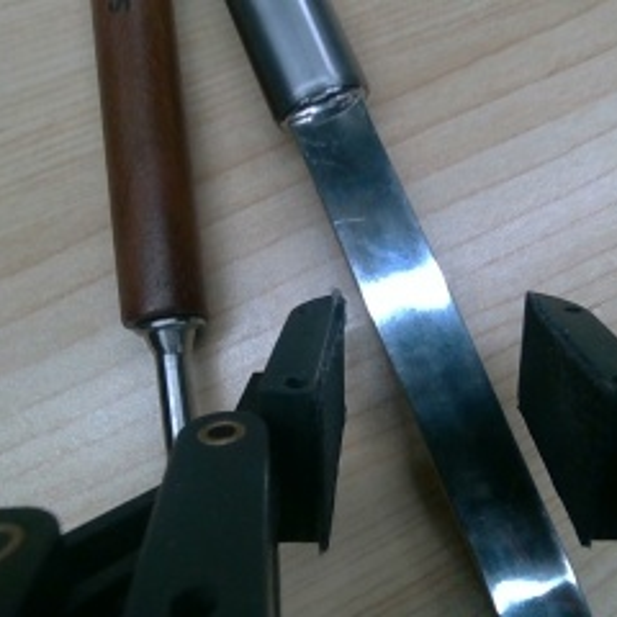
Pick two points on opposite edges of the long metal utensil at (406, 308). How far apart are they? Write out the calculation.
True span ~ 1.4 cm
Endpoints: (374, 323), (449, 290)
Span in the image = sqrt((449 - 374)**2 + (323 - 290)**2) = 82 px
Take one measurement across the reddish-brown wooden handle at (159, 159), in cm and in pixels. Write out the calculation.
True span ~ 1.6 cm
Endpoints: (108, 164), (188, 157)
Span in the image = sqrt((188 - 108)**2 + (164 - 157)**2) = 80 px
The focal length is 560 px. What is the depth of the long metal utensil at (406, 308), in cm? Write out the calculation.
Depth = focal length * true span / span in the image = 560 * 1.4 / 82 = 9.6 cm
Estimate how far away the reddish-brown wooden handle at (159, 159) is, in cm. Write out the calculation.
Depth = focal length * true span / span in the image = 560 * 1.6 / 80 = 11.2 cm
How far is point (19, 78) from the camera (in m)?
0.14
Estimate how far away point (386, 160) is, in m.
0.10
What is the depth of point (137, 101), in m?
0.12
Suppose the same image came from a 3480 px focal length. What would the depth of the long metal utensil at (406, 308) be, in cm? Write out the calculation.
Depth = focal length * true span / span in the image = 3480 * 1.4 / 82 = 59.4 cm
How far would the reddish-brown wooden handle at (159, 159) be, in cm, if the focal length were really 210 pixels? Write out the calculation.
Depth = focal length * true span / span in the image = 210 * 1.6 / 80 = 4.2 cm
